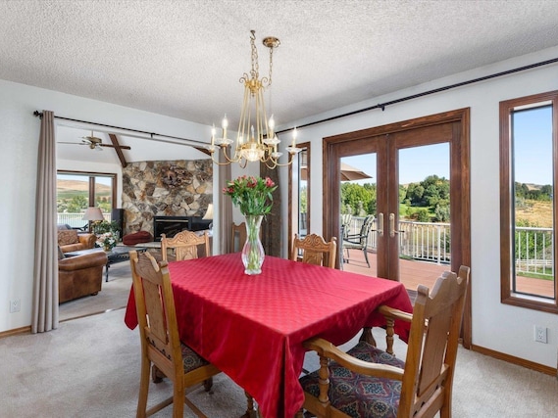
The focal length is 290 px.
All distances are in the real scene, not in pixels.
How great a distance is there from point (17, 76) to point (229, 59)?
2.16 meters

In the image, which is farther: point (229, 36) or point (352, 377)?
point (229, 36)

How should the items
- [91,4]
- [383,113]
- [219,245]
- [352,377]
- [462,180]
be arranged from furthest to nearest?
1. [219,245]
2. [383,113]
3. [462,180]
4. [91,4]
5. [352,377]

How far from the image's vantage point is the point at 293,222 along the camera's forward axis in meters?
4.36

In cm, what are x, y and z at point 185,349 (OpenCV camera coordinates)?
(-52, 80, 163)

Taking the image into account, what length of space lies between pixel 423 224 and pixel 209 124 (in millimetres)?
3353

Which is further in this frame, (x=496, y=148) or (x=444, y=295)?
(x=496, y=148)

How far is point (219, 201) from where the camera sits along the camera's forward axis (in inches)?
181

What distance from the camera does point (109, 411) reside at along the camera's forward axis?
1825mm

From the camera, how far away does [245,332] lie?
4.18 ft

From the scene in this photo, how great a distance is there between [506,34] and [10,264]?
15.8ft

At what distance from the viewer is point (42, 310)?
3007mm

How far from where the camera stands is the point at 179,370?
4.71 feet

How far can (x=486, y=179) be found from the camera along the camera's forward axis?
249cm

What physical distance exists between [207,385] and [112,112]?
3.30 m

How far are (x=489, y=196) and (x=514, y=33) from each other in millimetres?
1248

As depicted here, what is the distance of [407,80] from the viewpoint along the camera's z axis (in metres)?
2.83

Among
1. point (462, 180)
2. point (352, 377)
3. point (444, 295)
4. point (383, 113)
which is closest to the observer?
point (444, 295)

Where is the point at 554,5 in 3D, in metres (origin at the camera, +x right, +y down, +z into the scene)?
(1.70, -1.26, 1.72)

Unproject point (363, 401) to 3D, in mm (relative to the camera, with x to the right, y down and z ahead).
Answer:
(347, 792, 1167)

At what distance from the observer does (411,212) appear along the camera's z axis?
3117mm

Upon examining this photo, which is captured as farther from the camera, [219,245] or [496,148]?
[219,245]

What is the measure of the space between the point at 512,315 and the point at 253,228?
7.50 feet
